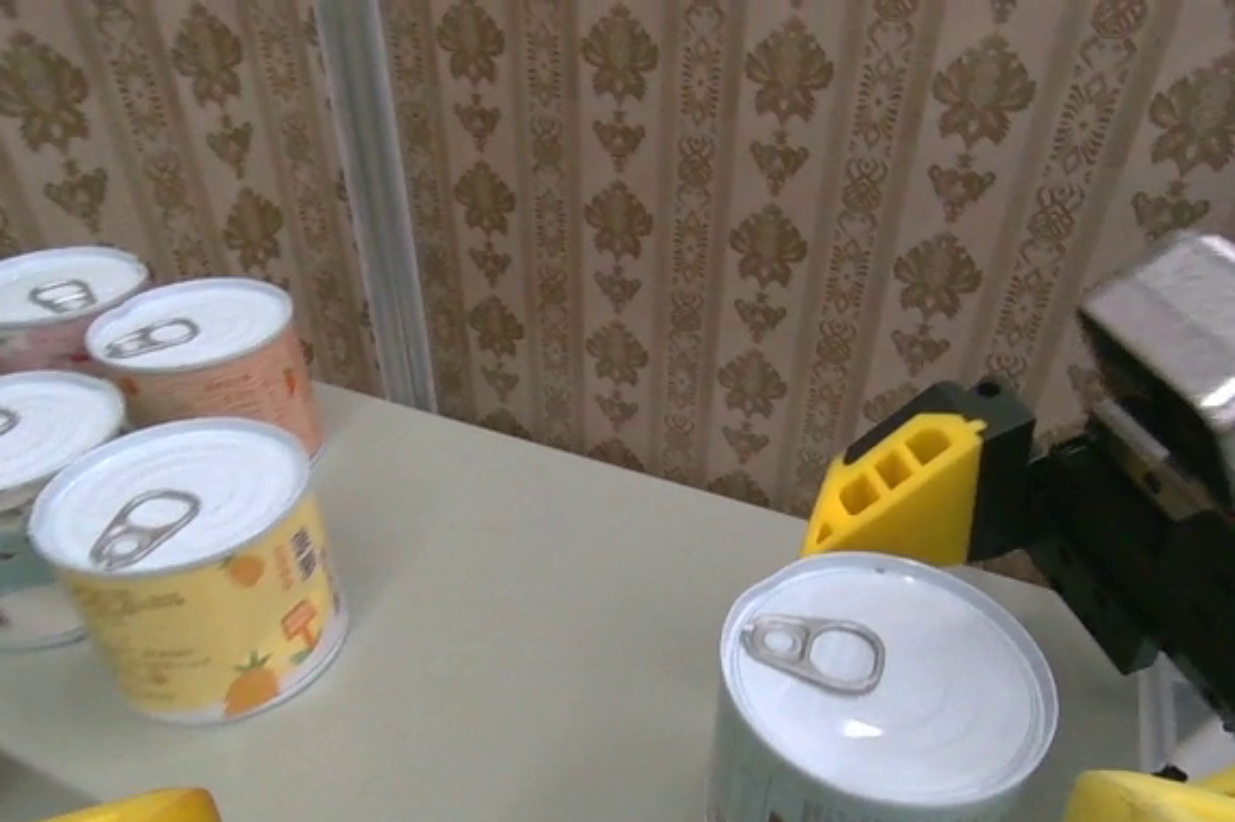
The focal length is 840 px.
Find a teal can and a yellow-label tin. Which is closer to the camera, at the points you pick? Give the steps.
Teal can: at (888, 717), depth ~ 18.0 cm
Yellow-label tin: at (181, 535), depth ~ 23.0 cm
Compare the depths: 18.0 < 23.0
Answer: teal can
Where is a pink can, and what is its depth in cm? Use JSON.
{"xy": [24, 310], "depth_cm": 33.2}
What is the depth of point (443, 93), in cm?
75.7
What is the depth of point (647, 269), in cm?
77.3
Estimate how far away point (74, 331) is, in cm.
33.2
